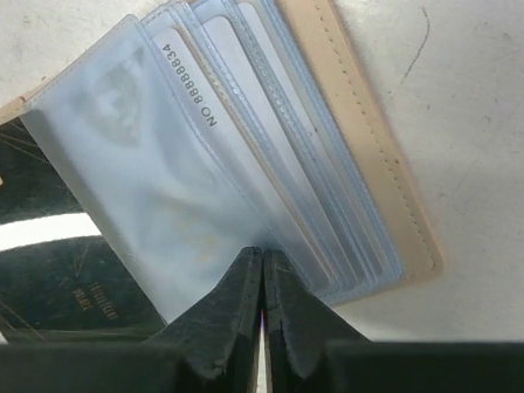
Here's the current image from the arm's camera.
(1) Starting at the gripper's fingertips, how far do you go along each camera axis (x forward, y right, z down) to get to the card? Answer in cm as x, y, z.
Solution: (1.9, -8.3, 0.6)
